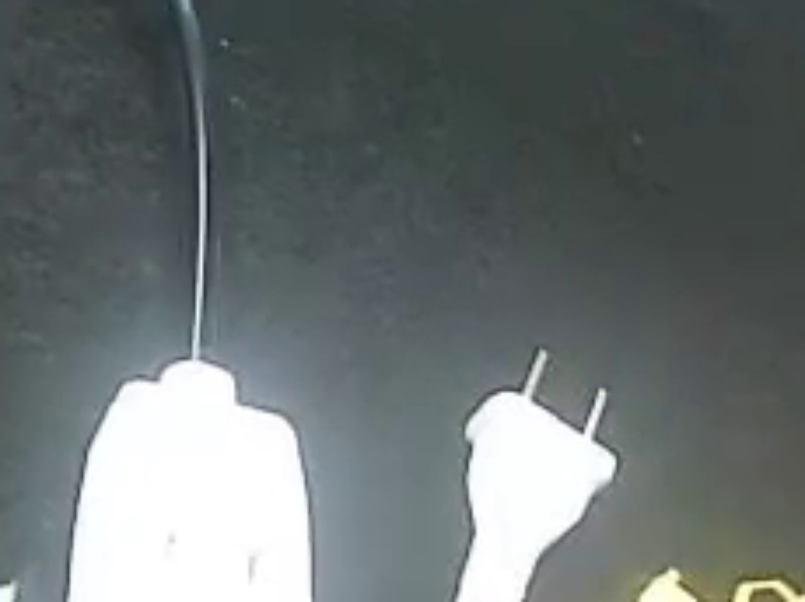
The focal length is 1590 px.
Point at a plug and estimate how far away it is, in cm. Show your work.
Position in the image: (537, 467)
Endpoints: (471, 460), (569, 528)
Apparent size = sqrt((569 - 471)^2 + (528 - 460)^2) = 119 px
True size: about 1.9 cm
Distance from the camera = focal length * true size / apparent size = 1590 * 1.9 / 119 = 25.4 cm
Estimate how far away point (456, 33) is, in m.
0.34
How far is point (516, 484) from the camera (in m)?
0.26
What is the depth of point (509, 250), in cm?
30.6
